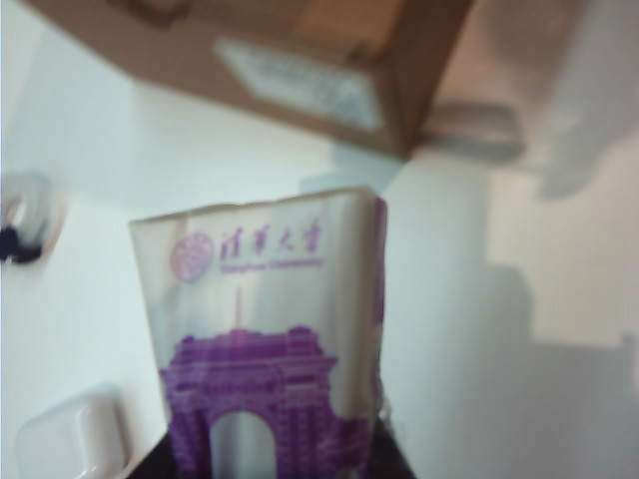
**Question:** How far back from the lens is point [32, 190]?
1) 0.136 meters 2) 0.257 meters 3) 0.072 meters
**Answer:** 2) 0.257 meters

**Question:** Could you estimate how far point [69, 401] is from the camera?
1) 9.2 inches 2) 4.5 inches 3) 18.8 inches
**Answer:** 1) 9.2 inches

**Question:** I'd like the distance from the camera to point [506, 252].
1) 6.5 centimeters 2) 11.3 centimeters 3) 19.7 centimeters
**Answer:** 3) 19.7 centimeters

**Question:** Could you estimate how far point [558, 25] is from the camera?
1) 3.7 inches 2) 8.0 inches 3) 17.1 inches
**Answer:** 2) 8.0 inches

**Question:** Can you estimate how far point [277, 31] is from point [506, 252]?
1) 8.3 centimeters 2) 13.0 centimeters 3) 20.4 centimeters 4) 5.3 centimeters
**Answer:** 2) 13.0 centimeters

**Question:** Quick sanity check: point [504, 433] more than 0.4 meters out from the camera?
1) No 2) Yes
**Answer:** 1) No

